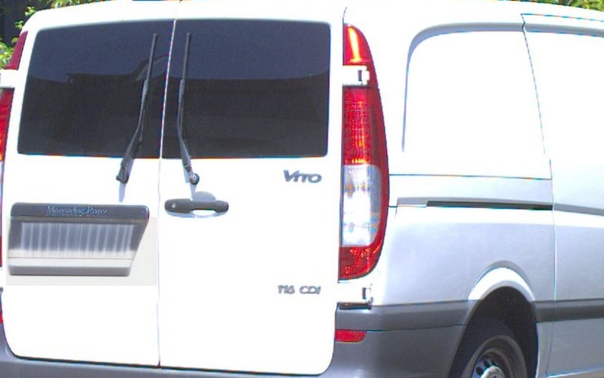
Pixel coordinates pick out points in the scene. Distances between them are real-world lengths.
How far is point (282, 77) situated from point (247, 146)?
0.95 ft

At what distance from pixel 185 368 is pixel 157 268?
388 millimetres

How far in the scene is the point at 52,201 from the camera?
9598 millimetres

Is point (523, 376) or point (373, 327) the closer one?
point (373, 327)

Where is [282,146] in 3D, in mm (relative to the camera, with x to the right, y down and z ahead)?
(-68, -150, 8923)

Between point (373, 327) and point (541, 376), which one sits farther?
point (541, 376)

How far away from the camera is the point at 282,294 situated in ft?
29.7

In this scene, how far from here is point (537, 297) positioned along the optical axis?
972 cm

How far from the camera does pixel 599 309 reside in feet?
33.5

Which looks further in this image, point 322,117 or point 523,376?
point 523,376

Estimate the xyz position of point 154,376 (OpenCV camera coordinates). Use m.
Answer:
(-0.55, 0.70, 9.34)

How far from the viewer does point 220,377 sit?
914 centimetres

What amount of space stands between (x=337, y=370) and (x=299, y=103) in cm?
96

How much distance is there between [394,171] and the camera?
888cm

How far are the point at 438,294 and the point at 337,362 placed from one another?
46cm

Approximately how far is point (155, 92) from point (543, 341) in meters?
1.89

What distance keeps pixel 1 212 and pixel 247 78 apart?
3.91ft

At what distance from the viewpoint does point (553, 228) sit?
32.2ft

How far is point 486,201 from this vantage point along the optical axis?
9.38m

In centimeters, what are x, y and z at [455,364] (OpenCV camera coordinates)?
(56, 63, 913)

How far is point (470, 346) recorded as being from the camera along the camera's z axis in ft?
30.4
